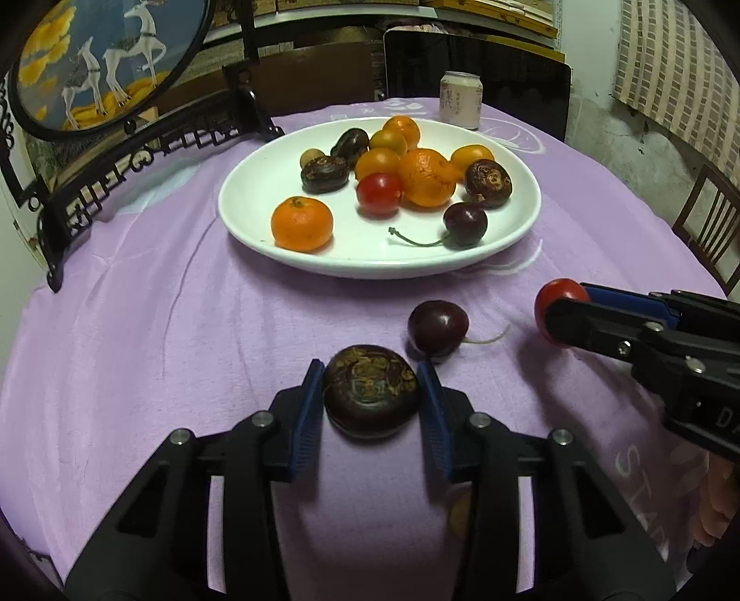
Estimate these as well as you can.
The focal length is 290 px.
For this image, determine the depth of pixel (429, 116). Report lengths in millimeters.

406 mm from the camera.

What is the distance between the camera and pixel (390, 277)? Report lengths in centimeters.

Around 14.3 cm.

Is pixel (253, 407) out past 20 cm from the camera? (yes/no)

No.

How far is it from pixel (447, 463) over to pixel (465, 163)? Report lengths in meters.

About 0.219 m.

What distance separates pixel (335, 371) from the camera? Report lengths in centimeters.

Around 11.0 cm.

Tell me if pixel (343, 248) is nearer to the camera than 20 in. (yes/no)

Yes.

